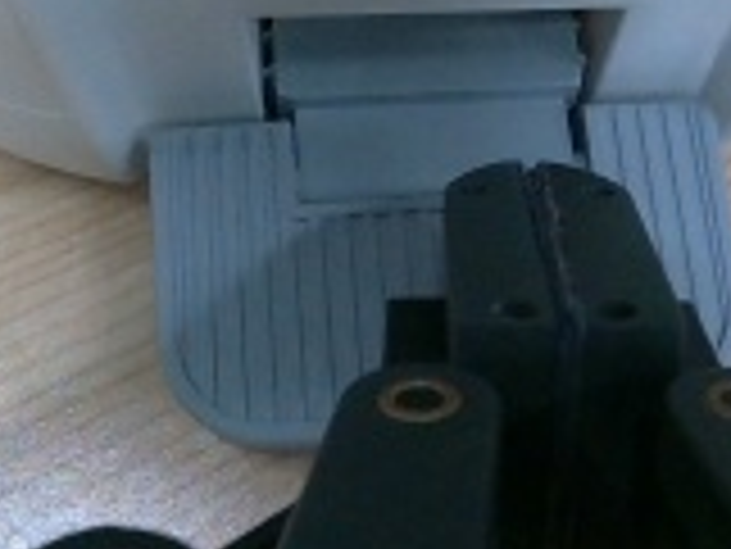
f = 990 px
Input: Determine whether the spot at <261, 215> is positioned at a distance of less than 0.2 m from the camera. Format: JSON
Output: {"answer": true}
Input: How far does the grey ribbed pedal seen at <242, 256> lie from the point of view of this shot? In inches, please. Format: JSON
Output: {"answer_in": 4.5}
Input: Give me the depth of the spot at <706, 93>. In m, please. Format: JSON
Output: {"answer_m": 0.120}
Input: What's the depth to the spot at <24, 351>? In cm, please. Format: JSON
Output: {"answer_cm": 12.3}
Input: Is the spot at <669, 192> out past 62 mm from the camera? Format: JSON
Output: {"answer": true}
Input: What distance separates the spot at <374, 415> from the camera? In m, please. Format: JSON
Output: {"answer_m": 0.075}
